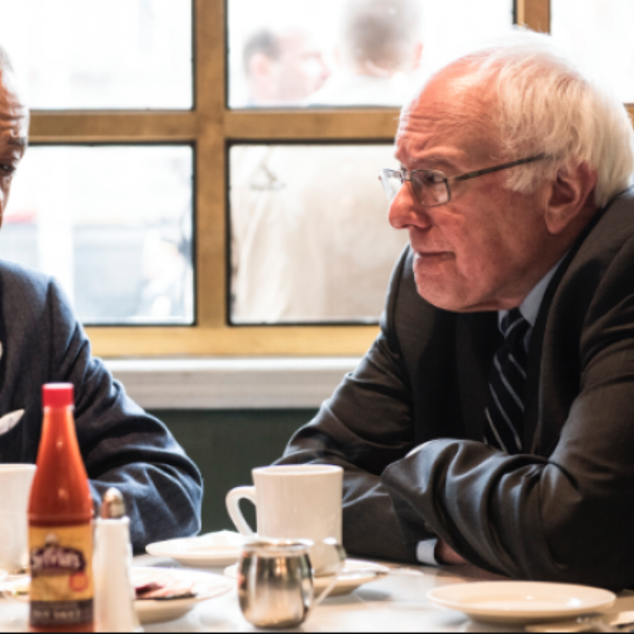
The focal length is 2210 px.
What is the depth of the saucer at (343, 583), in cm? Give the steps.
Opposite edges: (225, 575), (389, 570)
Real size: about 14.2 cm
Size in the image = sqrt((389 - 225)^2 + (575 - 570)^2) = 164 px
Distance from the camera = focal length * real size / size in the image = 2210 * 14.2 / 164 = 191.4 cm
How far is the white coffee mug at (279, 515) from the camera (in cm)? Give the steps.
Opposite edges: (228, 513), (342, 513)
Real size: about 9.9 cm
Size in the image = 342 - 228 = 114 px
Distance from the camera = focal length * real size / size in the image = 2210 * 9.9 / 114 = 191.9 cm
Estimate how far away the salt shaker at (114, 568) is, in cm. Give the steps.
Opposite edges: (109, 488), (118, 631)
Real size: about 11.2 cm
Size in the image = sqrt((118 - 109)^2 + (631 - 488)^2) = 143 px
Distance from the camera = focal length * real size / size in the image = 2210 * 11.2 / 143 = 173.1 cm
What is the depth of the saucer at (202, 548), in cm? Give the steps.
Opposite edges: (148, 553), (244, 537)
Real size: about 9.2 cm
Size in the image = sqrt((244 - 148)^2 + (553 - 537)^2) = 97 px
Distance from the camera = focal length * real size / size in the image = 2210 * 9.2 / 97 = 209.6 cm
